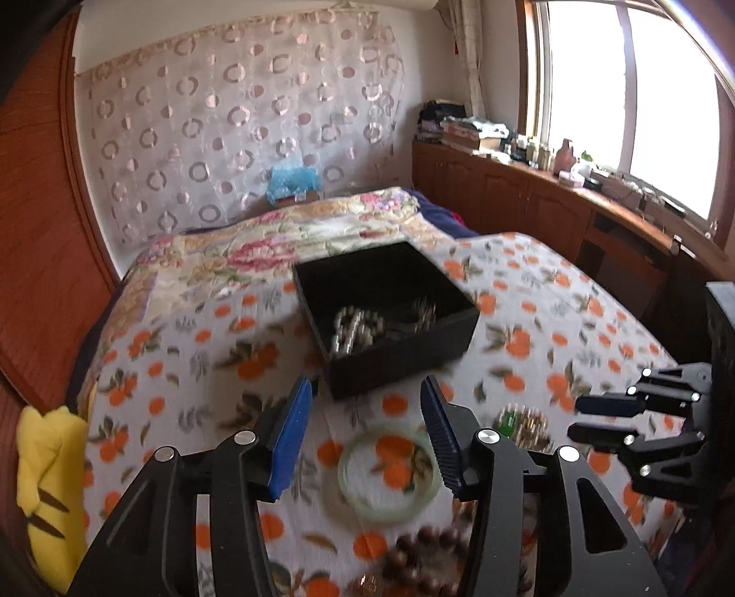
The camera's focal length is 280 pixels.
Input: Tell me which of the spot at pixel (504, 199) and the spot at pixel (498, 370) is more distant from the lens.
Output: the spot at pixel (504, 199)
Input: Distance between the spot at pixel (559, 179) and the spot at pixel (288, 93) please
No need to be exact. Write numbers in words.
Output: one hundred seventy-two centimetres
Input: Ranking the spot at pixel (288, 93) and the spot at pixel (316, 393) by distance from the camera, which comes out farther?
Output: the spot at pixel (288, 93)
